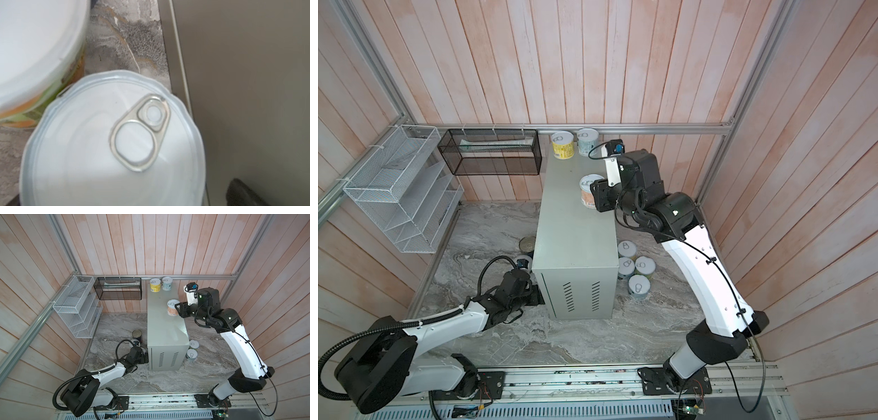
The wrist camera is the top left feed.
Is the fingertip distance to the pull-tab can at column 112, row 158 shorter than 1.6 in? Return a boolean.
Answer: true
